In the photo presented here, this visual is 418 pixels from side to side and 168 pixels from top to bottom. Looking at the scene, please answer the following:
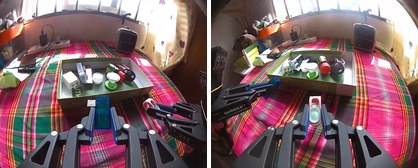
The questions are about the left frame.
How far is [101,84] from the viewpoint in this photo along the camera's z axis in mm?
228

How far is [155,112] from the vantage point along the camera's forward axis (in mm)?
135

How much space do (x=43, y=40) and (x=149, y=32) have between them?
708 millimetres

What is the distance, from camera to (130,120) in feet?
0.548

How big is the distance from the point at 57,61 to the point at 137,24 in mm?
610

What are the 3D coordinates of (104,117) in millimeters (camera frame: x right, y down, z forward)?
(1, 46, 111)

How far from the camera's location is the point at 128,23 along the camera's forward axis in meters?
0.483

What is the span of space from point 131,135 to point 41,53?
1.579 feet

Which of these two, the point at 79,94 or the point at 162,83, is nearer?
the point at 79,94

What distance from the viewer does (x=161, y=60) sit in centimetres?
50.7

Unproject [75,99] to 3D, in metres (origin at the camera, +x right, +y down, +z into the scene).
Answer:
(-0.051, 0.027, 0.147)

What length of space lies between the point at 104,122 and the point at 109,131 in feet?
0.173

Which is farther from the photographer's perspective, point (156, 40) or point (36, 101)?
point (156, 40)

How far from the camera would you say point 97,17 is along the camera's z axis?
42.3 centimetres

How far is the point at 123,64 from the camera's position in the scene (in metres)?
0.316

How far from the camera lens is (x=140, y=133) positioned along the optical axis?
0.068 m

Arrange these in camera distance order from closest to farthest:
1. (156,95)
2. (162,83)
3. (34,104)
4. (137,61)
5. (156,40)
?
(34,104) < (156,95) < (162,83) < (137,61) < (156,40)

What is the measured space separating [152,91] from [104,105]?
0.661ft

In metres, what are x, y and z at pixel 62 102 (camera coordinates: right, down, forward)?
(-0.076, 0.034, 0.143)

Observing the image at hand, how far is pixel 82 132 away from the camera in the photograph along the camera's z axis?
0.234 ft

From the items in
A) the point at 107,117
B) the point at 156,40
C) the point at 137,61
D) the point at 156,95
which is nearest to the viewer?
the point at 107,117

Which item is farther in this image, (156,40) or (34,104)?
(156,40)

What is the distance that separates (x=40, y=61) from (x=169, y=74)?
0.893m
